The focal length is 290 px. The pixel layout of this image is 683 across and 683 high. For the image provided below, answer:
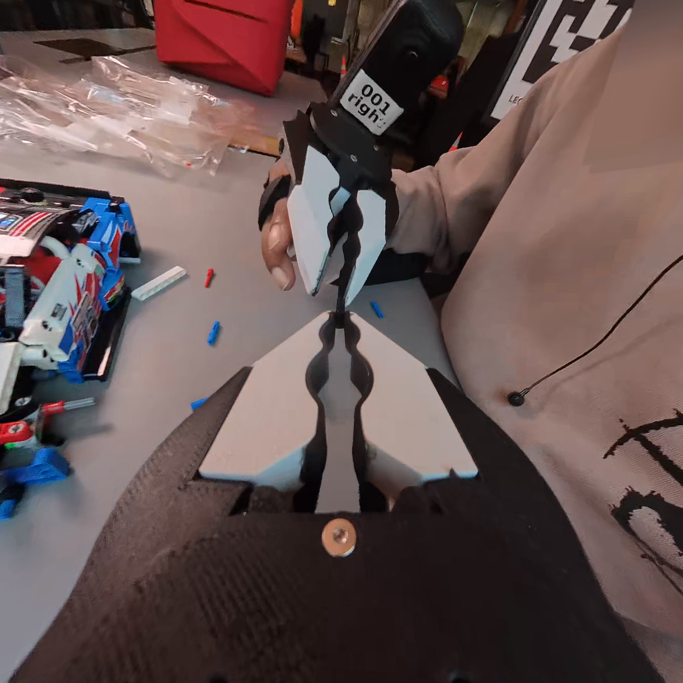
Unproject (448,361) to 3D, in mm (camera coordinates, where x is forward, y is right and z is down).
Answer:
(301, 112, 21)

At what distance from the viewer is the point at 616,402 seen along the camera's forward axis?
188mm

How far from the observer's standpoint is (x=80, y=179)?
1.194ft

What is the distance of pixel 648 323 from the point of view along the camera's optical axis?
17.8 cm

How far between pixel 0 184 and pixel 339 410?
33.8 centimetres

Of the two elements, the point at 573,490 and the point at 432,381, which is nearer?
the point at 432,381

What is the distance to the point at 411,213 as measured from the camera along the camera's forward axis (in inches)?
13.95

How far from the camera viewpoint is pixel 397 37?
168mm

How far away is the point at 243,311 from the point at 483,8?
7.026m

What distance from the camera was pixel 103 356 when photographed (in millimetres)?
205

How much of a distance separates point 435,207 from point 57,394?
416 mm

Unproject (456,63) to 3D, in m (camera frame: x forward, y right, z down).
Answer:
(3.981, 1.594, -3.868)

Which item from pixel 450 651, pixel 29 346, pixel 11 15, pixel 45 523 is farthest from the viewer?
pixel 11 15

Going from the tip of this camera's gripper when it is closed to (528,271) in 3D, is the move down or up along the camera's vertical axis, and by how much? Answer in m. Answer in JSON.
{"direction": "up", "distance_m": 0.047}

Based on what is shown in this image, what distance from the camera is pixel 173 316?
252mm

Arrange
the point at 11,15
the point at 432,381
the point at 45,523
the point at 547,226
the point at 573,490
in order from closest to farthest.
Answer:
the point at 432,381 < the point at 45,523 < the point at 573,490 < the point at 547,226 < the point at 11,15

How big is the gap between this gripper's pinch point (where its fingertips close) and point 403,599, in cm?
12.2

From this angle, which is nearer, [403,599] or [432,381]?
[403,599]

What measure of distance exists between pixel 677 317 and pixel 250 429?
24.2 cm

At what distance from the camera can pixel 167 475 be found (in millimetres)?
64

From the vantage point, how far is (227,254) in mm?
332

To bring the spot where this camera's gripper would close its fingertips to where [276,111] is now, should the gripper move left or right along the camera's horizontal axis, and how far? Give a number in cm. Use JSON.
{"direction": "left", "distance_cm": 16.8}

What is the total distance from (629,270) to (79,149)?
62.8 centimetres

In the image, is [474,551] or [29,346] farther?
[29,346]

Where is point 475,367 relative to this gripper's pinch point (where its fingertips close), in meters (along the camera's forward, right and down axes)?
(0.116, 0.125, 0.039)

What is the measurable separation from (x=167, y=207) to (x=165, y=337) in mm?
228

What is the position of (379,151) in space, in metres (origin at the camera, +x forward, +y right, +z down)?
(0.230, 0.031, -0.152)
